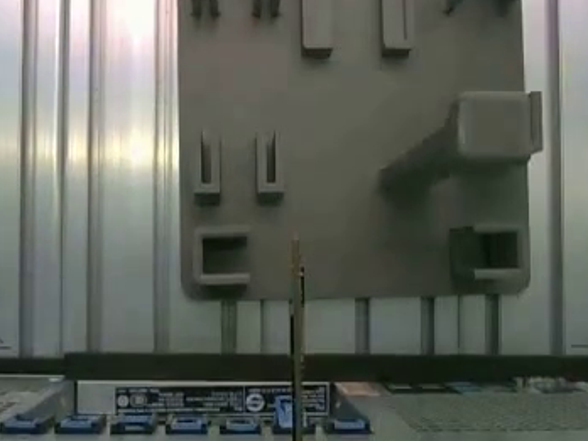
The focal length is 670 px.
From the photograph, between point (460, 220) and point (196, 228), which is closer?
point (196, 228)

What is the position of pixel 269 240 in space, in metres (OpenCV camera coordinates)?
(-0.015, 0.012, 0.391)

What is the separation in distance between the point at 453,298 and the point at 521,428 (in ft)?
0.488

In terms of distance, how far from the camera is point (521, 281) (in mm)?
403

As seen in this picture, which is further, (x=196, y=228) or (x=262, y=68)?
(x=262, y=68)

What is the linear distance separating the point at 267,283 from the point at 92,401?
0.120 meters

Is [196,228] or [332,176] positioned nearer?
[196,228]

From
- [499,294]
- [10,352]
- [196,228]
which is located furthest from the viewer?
[499,294]

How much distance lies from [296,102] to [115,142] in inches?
4.31

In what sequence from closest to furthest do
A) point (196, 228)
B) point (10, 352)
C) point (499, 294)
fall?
1. point (196, 228)
2. point (10, 352)
3. point (499, 294)

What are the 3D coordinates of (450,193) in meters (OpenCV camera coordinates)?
(0.092, -0.016, 0.403)

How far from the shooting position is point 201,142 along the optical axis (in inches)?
14.70

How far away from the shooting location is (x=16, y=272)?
1.255ft

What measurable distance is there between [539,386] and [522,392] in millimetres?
27

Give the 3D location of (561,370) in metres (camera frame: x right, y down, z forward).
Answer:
(0.154, 0.087, 0.387)

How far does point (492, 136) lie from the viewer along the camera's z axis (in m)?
0.266

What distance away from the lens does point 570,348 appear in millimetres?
409

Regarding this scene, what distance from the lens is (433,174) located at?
1.089 feet

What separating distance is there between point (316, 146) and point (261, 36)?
73 mm

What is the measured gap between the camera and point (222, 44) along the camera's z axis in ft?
1.307

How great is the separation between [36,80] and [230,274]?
0.169 meters

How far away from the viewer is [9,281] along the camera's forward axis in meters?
0.382

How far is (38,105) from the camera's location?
0.393m
